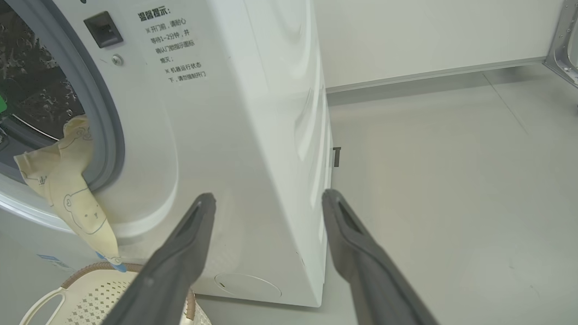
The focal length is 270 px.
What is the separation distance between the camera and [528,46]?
70.9cm

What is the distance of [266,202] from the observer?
0.877 ft

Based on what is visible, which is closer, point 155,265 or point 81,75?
point 155,265

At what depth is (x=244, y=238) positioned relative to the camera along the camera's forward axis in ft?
1.056

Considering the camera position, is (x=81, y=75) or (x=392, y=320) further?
(x=81, y=75)

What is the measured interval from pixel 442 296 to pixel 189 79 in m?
0.490

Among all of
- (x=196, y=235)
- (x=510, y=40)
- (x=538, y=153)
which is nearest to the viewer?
(x=196, y=235)

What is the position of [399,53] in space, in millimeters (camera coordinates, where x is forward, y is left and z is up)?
(735, -298, 295)

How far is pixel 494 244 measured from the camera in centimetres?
48.5

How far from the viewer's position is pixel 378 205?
59.8cm

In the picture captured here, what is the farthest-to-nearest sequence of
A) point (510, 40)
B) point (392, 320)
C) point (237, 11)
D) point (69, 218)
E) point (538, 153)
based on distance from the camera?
point (510, 40), point (538, 153), point (69, 218), point (237, 11), point (392, 320)

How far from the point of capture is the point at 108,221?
0.370 m

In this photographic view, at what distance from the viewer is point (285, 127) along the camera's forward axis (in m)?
0.287

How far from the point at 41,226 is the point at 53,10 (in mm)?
395

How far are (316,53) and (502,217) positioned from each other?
47.3cm

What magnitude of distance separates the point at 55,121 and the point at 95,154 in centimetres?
20.3

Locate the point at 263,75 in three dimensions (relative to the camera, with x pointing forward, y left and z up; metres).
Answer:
(0.228, 0.021, 0.075)

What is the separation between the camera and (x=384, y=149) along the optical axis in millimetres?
721

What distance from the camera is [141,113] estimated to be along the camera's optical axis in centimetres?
23.5

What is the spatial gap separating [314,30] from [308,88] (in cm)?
16.2

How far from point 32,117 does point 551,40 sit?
115.4cm

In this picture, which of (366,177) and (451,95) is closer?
(366,177)

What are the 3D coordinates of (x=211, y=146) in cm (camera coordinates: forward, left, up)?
(22.6, 6.5, 1.4)
